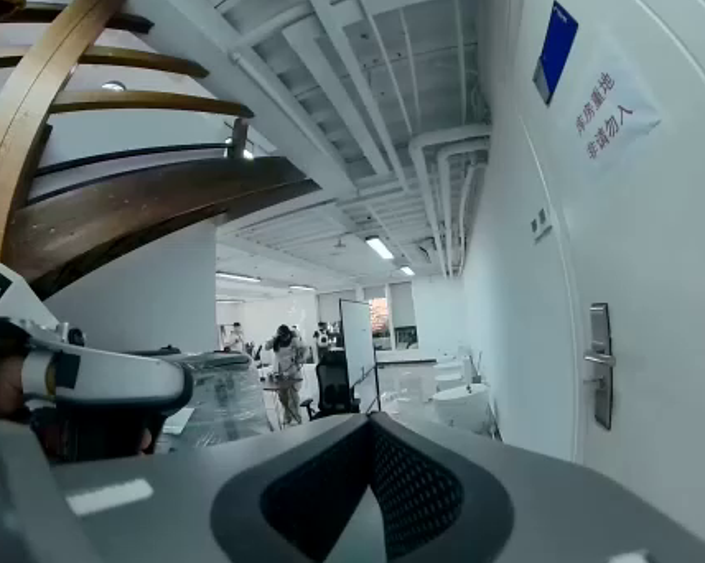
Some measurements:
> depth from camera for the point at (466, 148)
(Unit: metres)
approximately 1.47 metres
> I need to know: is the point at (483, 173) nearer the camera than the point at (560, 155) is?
no
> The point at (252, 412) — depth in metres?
approximately 0.97 metres
